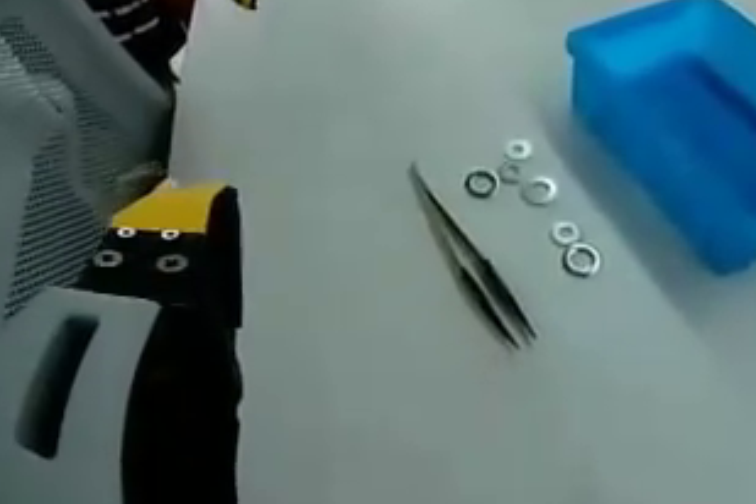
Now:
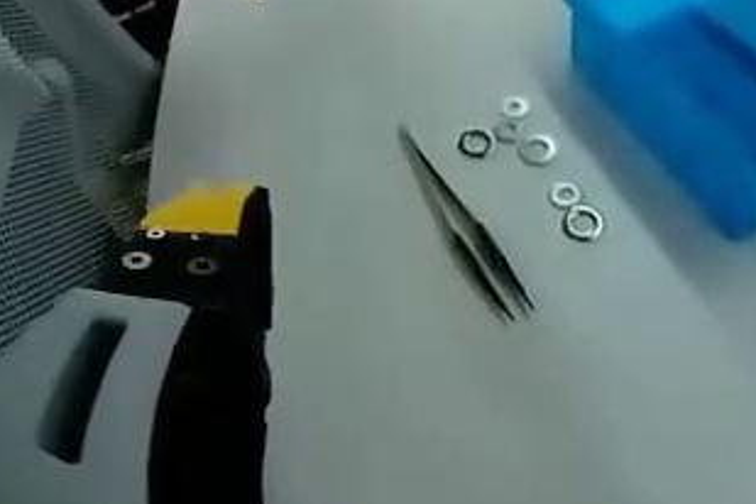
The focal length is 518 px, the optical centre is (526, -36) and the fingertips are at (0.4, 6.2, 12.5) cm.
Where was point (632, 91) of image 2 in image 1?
[630, 136]
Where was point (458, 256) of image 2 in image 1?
[465, 289]
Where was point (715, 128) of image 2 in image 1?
[708, 172]
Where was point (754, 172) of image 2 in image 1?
[743, 214]
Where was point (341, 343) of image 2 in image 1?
[354, 369]
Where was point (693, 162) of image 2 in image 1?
[687, 204]
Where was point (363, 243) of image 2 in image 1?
[374, 276]
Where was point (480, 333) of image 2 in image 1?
[485, 362]
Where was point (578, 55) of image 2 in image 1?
[579, 100]
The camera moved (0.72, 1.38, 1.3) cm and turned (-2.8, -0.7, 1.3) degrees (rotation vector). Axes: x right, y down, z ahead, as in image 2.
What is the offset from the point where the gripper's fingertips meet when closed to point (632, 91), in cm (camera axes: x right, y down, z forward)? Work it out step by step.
Same point in image 1: (630, 136)
Lens distortion: too large to triangulate
Depth ≈ 25.3 cm
Right of the camera ≈ 5.4 cm
Down from the camera ≈ 6.5 cm
From the fingertips = (right, down, depth) - fingertips = (5.4, 6.5, 25.3) - (0.4, 6.2, 12.5) = (5.0, 0.3, 12.8) cm
Between the fingers? no
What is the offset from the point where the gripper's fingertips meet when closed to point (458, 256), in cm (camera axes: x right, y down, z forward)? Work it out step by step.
Same point in image 1: (465, 289)
Lens distortion: noticeable, but triangulation still works here
With the camera's turn undone = (465, 289) rotated by (2.8, 0.7, -1.3) degrees = (480, 256)
Disparity in x = 480 - 458 = 22 px
Pixels from centre = 480 - 526 = -46 px
Depth = (focal length * move right - pixels from centre * move ahead) / disparity = (518 * 0.72 - (-46) * 1.3) / 22 = (372.96 - (-59.8)) / 22 = 432.76 / 22 = 19.7 cm
Right of the camera ≈ -2.9 cm
Down from the camera ≈ 12.7 cm
From the fingertips = (right, down, depth) - fingertips = (-2.9, 12.7, 19.7) - (0.4, 6.2, 12.5) = (-3.3, 6.5, 7.2) cm
Between the fingers? no
